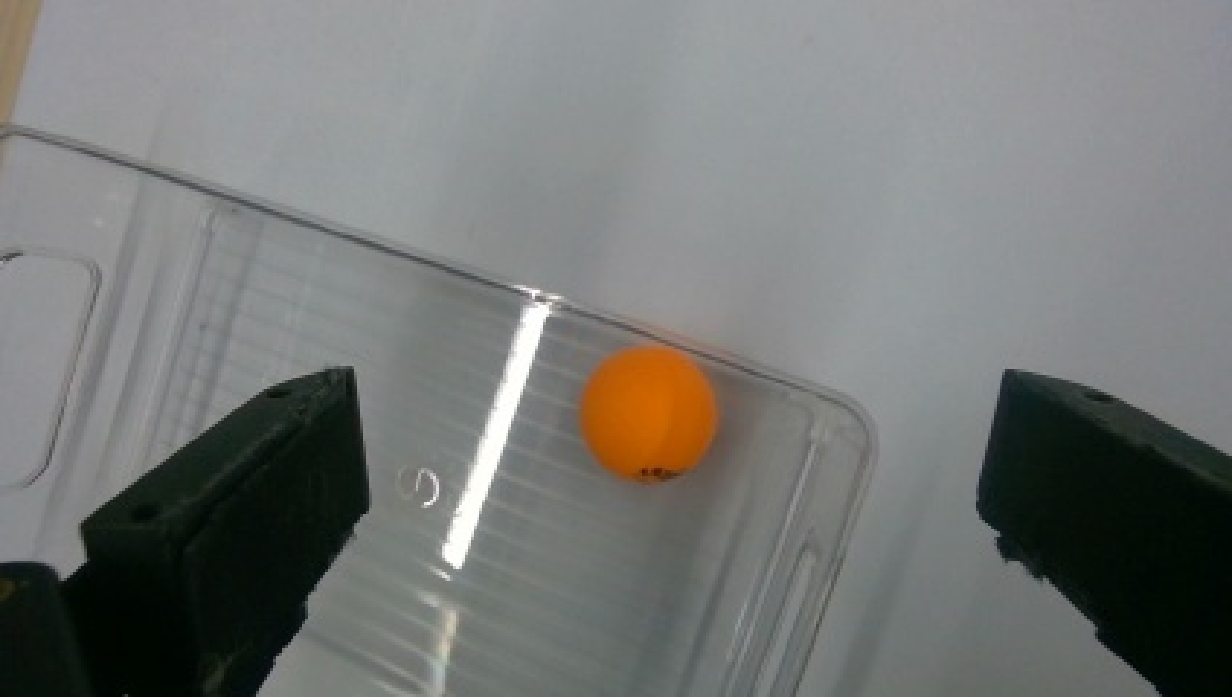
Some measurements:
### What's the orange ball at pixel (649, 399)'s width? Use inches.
About 1.5 in

